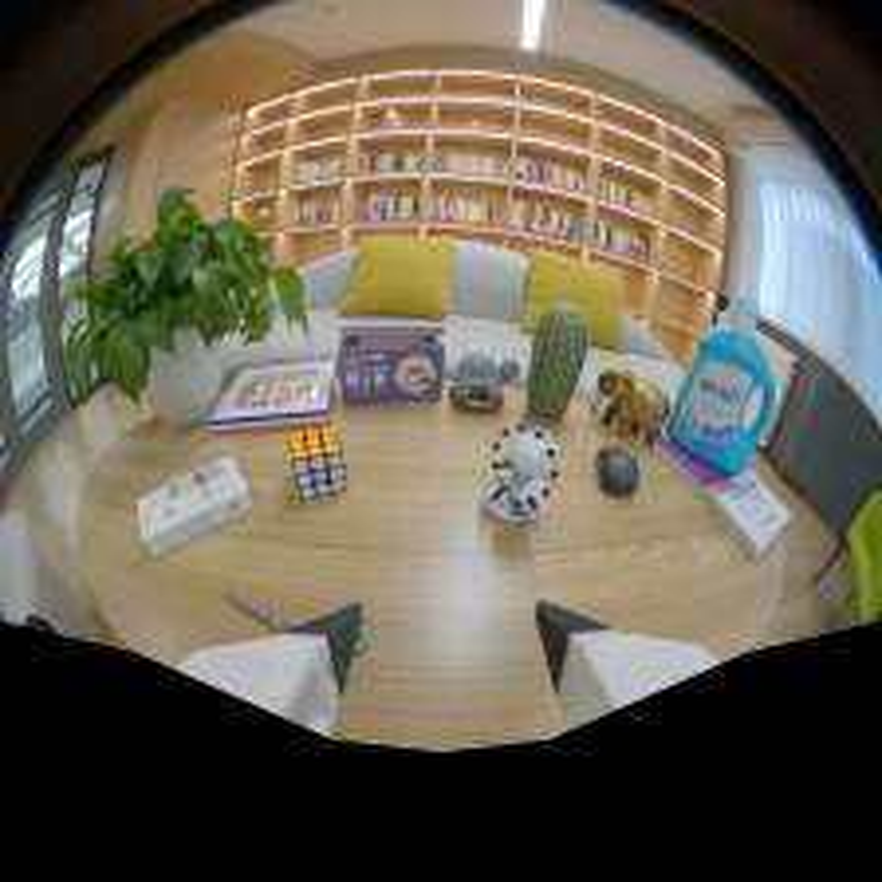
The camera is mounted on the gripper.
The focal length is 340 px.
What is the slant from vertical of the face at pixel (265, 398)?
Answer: 89°.
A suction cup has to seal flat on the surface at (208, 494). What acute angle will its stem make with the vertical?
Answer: 1°.
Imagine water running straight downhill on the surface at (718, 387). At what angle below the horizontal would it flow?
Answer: 90°.
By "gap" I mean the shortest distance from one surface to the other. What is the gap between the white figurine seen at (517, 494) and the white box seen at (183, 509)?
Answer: 252 mm.
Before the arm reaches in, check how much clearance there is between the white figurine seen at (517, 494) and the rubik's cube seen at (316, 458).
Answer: 151 mm.
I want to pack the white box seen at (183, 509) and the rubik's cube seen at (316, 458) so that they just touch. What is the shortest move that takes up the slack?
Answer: 52 mm.
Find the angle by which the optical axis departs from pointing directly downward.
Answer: 56°.
